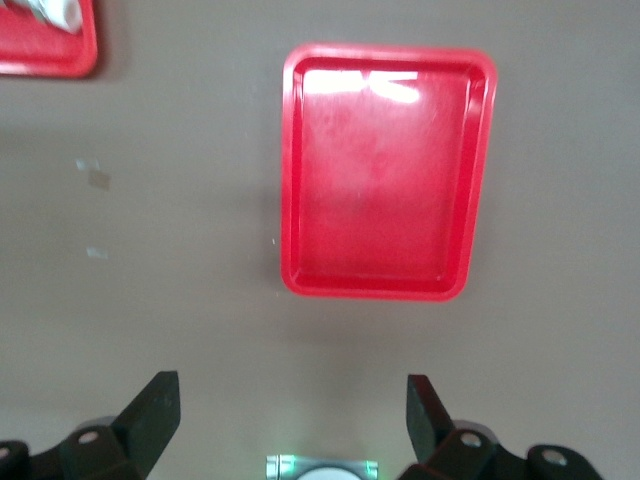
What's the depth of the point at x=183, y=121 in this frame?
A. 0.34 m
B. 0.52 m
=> B
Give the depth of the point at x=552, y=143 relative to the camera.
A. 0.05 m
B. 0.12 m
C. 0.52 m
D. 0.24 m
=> C
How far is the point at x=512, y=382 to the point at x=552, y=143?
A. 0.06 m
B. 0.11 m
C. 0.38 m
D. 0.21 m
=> C
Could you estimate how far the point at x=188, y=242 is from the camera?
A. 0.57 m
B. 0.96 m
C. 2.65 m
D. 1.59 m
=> A
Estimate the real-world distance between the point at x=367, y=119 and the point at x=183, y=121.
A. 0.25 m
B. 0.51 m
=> A
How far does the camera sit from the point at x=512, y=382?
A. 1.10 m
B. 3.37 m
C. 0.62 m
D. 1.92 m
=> C
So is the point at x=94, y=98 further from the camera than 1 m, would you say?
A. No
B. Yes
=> A
